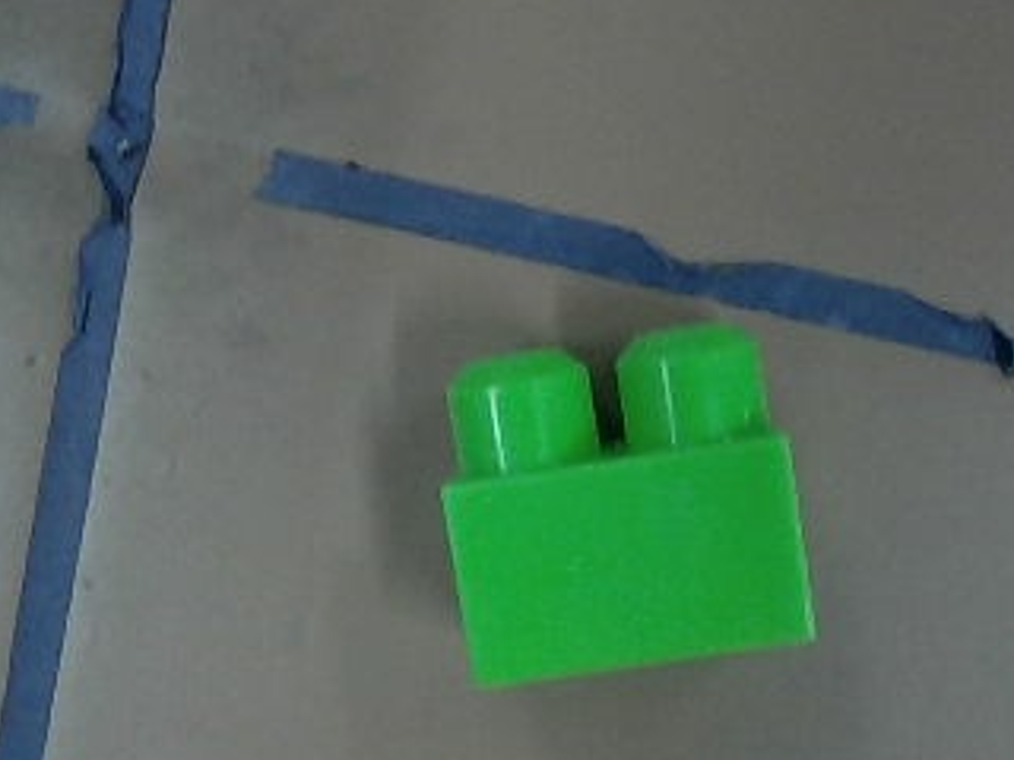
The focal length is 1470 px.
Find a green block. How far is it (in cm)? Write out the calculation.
Location: (651, 549)
Opposite edges: (447, 528), (792, 477)
Apparent size = sqrt((792 - 447)^2 + (528 - 477)^2) = 349 px
Actual size ≈ 6.2 cm
Depth = focal length * actual size / apparent size = 1470 * 6.2 / 349 = 26.1 cm
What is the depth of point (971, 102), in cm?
28.1
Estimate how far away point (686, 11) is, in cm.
27.9
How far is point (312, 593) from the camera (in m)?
0.30
